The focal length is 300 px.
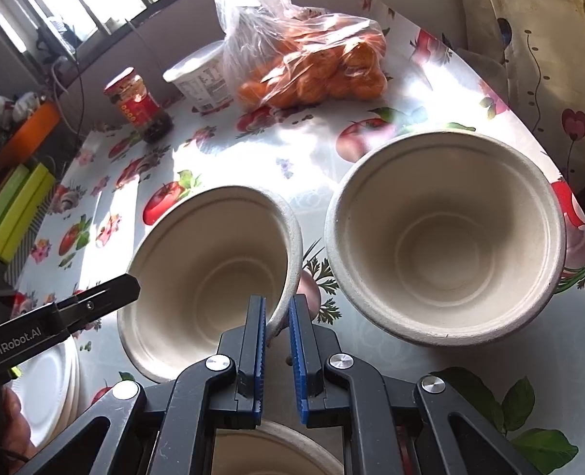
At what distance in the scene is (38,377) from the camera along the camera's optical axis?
0.251 m

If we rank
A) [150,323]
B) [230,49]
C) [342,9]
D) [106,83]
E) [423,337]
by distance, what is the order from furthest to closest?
[106,83]
[342,9]
[230,49]
[150,323]
[423,337]

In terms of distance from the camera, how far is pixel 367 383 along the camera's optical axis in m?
0.071

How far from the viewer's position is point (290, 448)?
0.357 ft

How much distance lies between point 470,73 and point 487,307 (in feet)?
0.736

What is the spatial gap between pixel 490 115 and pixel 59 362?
0.507 metres

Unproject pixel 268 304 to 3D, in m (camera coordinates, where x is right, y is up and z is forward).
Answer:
(-0.015, -0.043, 0.185)

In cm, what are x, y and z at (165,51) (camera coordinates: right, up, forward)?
(-27.8, 41.3, 52.3)

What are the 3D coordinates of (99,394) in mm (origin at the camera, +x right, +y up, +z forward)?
(-179, -152, 209)

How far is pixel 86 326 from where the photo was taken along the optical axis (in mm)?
267

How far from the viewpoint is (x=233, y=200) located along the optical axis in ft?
0.621

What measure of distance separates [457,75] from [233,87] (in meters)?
0.281

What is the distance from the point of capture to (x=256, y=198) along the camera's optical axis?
0.177m

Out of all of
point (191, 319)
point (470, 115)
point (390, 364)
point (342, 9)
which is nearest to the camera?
point (390, 364)

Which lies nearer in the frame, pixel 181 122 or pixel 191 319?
pixel 191 319

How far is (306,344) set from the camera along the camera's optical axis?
9.0cm

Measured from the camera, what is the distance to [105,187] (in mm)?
459

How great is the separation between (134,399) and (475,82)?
0.324m

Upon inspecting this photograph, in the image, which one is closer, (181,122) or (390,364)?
(390,364)

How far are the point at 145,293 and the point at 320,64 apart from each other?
0.283m

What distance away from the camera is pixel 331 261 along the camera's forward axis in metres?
0.145

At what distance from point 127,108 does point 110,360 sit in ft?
1.300

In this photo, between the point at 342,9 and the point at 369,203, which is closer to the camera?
the point at 369,203
